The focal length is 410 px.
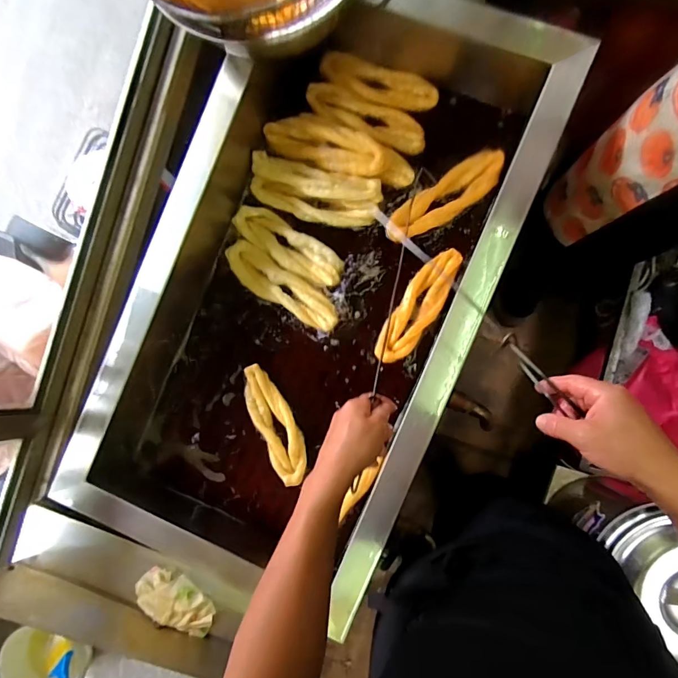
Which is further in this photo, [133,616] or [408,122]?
[408,122]

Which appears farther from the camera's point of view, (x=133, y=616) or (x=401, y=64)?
(x=401, y=64)

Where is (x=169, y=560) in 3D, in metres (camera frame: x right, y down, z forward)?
(-0.301, 0.398, 0.693)

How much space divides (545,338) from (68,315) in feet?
4.740

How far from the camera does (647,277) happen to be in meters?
1.104

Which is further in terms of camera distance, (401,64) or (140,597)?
(401,64)

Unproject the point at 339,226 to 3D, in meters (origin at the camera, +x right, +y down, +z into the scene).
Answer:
(0.002, -0.206, 0.814)

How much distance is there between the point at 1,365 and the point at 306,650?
1.372 m

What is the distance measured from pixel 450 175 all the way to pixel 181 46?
0.579m

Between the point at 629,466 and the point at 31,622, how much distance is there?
90.8 centimetres

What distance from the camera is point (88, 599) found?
70.5 centimetres

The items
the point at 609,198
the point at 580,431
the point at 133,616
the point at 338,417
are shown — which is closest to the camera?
the point at 580,431

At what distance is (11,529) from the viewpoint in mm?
828

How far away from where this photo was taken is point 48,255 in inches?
50.18

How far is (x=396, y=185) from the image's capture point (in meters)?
0.809

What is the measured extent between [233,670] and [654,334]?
1243 millimetres

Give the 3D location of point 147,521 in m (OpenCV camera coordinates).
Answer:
(-0.327, 0.316, 0.673)

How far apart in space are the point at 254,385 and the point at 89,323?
351mm

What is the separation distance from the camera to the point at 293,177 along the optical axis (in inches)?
31.92

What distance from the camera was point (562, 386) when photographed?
432 mm

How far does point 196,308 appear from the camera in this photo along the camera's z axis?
84.1 centimetres

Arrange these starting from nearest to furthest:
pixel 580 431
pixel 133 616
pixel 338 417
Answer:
1. pixel 580 431
2. pixel 338 417
3. pixel 133 616

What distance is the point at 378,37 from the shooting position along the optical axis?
2.658 feet
